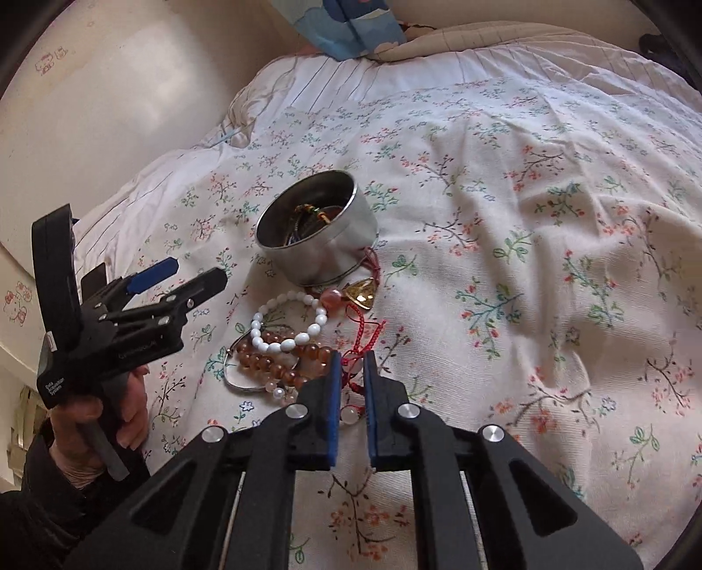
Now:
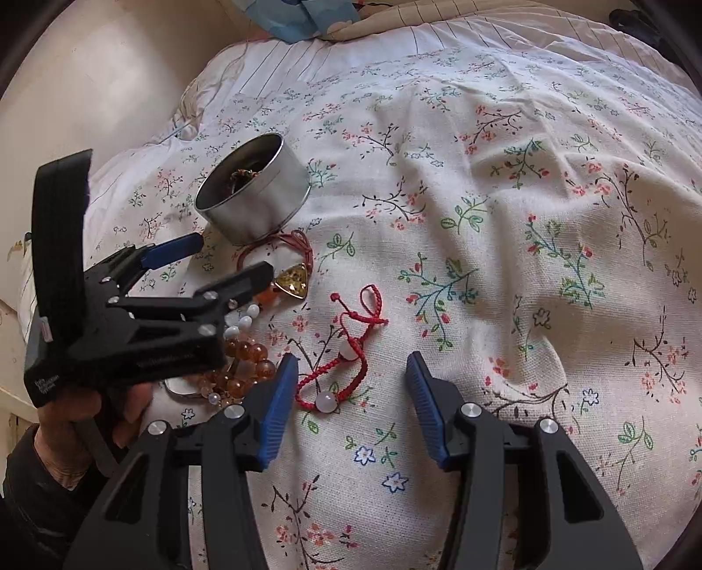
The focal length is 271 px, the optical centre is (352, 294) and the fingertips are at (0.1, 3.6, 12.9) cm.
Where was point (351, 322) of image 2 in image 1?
[415, 332]
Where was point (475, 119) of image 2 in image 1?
[523, 158]
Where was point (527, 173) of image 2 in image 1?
[566, 212]
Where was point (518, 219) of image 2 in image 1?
[558, 253]
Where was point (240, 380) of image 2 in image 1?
[307, 377]
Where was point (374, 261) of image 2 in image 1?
[435, 281]
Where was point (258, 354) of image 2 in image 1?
[327, 356]
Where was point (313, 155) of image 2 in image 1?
[374, 178]
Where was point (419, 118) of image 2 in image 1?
[473, 152]
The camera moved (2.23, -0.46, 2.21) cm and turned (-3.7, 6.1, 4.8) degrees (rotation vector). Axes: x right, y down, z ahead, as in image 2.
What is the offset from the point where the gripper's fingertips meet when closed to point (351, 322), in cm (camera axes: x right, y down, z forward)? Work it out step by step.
Match in image 1: (415, 332)
Lens distortion: small
Corrected for the turn = (415, 332) rotated by (3.7, -6.1, -4.8) degrees = (387, 310)
Parallax in x = 387 − 351 = 36 px
Pixels from centre = 387 − 352 = 35 px
Depth = (focal length × move right − pixels from centre × move ahead) / parallax = (271 × 2.23 − 35 × 2.21) / 36 = (604.33 − 77.35) / 36 = 526.98 / 36 = 14.6 cm
Right of the camera = (x − centre x) × depth / focal length = (351 − 352) × 14.6 / 271 = -0.1 cm
Down from the camera = (y − centre y) × depth / focal length = (322 − 294) × 14.6 / 271 = 1.5 cm
Offset = (right, down, depth) − fingertips = (-0.1, 1.5, 14.6) − (0.1, 3.6, 12.9) = (-0.2, -2.1, 1.7) cm
If I closed now, would that point be between the fingertips? no
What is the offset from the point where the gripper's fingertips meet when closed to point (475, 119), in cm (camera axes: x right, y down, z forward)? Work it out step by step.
Match in image 1: (523, 158)
Lens distortion: too large to triangulate
Depth ≈ 16.7 cm
Right of the camera ≈ 9.9 cm
Down from the camera ≈ -14.0 cm
Offset = (right, down, depth) − fingertips = (9.9, -14.0, 16.7) − (0.1, 3.6, 12.9) = (9.8, -17.6, 3.8) cm
If I closed now, would that point be between the fingertips? no
